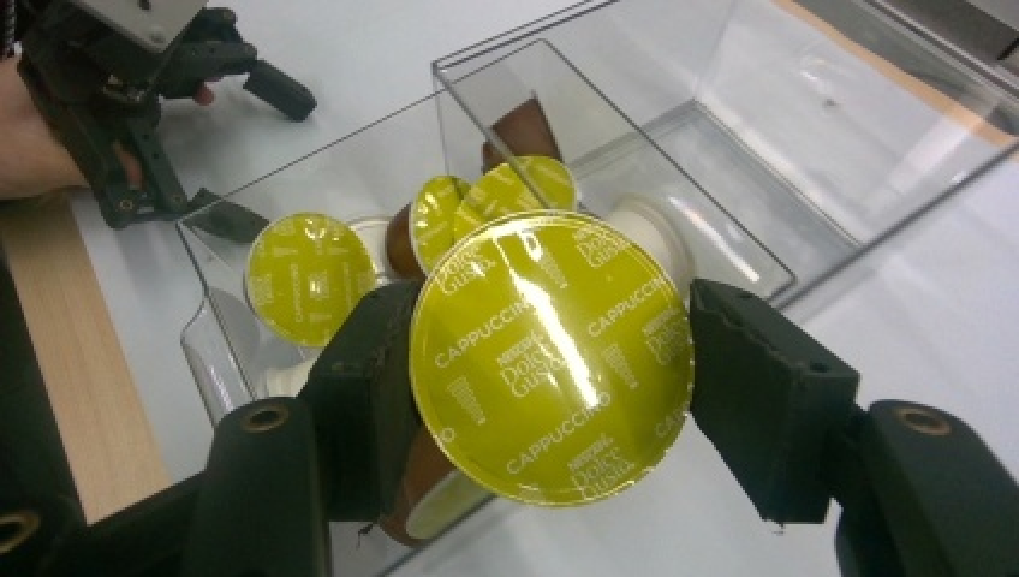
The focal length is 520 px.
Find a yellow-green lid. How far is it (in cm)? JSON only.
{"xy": [551, 357], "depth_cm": 8.9}
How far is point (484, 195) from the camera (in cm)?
21.8
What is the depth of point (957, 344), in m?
0.270
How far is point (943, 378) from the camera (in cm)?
26.1
